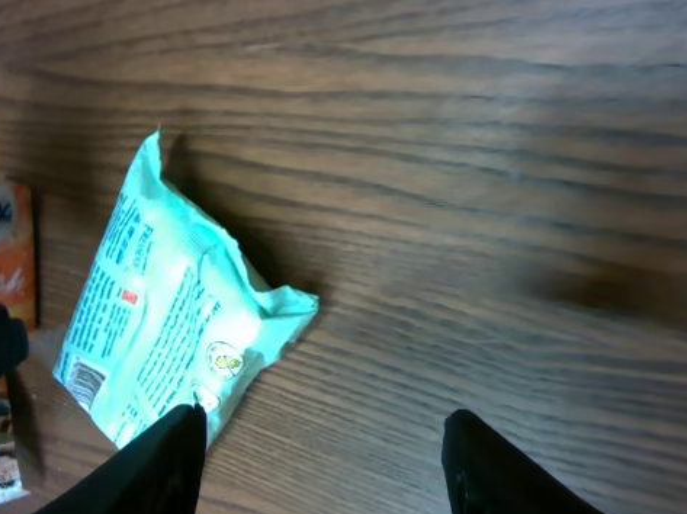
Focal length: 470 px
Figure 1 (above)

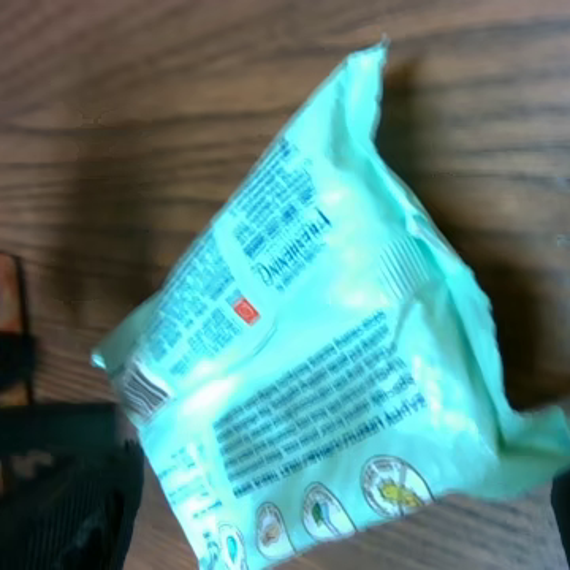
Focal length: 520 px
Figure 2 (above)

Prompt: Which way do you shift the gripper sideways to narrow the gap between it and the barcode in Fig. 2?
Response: left

